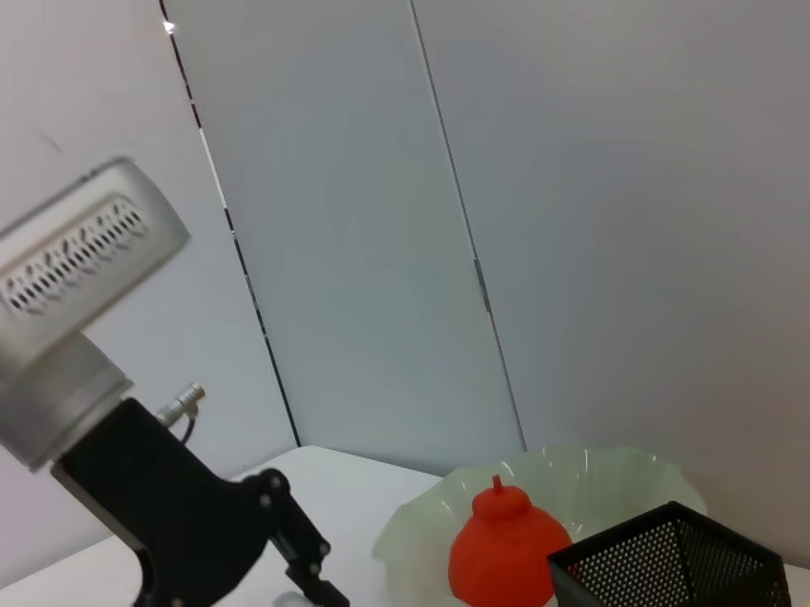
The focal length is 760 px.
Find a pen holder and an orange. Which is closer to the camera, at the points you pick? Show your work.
Pen holder: at (676, 568), depth ≈ 36.2 cm
Orange: at (501, 551), depth ≈ 48.0 cm
Comparison: 36.2 < 48.0
Closer: pen holder
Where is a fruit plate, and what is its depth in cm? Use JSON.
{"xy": [606, 487], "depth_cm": 57.0}
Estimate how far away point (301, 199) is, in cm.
81.9
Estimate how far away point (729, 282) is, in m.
0.47
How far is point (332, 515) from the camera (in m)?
0.74
